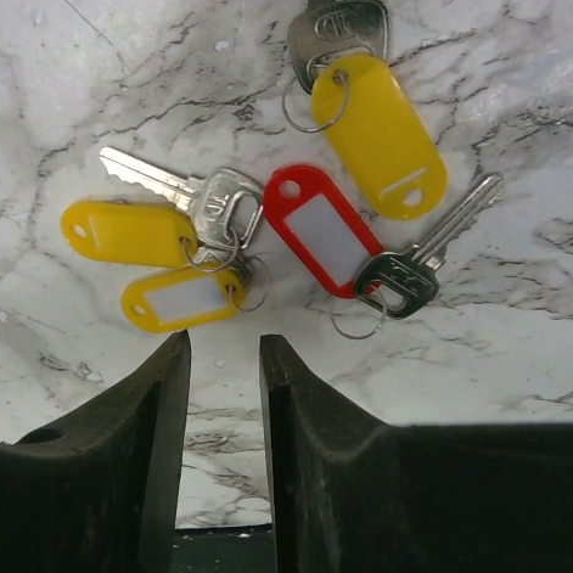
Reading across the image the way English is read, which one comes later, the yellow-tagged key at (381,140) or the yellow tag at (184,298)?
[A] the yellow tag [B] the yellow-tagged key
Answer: [B] the yellow-tagged key
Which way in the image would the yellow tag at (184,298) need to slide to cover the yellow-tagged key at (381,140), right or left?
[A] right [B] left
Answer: [A] right
